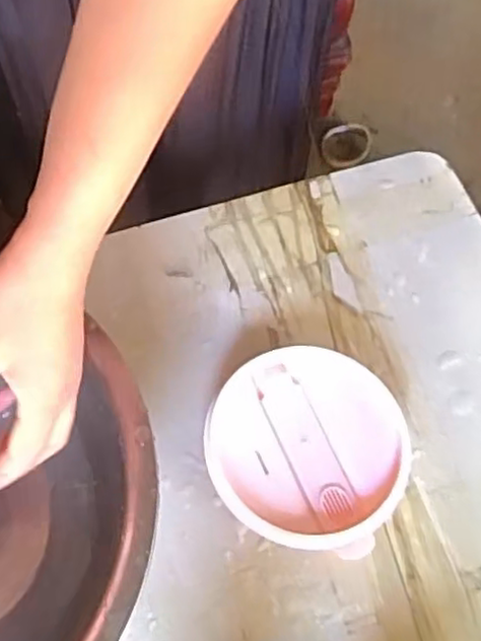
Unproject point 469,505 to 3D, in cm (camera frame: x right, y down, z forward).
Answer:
(16.5, 13.4, 52.5)

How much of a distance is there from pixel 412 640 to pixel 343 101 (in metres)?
0.961

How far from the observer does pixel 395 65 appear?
133.5cm

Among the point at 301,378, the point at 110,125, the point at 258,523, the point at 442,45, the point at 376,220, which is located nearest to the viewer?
the point at 110,125

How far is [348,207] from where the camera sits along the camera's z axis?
62.7 centimetres

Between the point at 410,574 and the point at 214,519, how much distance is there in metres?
0.141

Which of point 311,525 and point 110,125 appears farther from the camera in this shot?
point 311,525

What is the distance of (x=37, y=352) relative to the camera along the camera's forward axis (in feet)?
1.108

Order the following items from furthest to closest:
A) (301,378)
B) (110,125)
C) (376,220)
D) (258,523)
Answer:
(376,220), (301,378), (258,523), (110,125)

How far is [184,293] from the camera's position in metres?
0.575

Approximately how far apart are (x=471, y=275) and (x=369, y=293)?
0.090m

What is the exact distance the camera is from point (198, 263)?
1.936 ft

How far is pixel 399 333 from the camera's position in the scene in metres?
0.583

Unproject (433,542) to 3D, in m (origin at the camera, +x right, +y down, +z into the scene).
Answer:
(0.136, 0.157, 0.512)

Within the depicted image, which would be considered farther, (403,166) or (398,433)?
(403,166)

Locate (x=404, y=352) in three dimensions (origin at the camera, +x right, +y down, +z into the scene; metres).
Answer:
(0.131, 0.025, 0.576)

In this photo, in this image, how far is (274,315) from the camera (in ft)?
1.892

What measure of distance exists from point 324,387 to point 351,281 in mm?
104

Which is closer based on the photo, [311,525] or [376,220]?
[311,525]

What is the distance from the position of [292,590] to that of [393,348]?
0.204 meters

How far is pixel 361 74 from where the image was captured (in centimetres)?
127.7

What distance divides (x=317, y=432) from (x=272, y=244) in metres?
0.171

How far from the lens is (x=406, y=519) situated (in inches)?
20.32
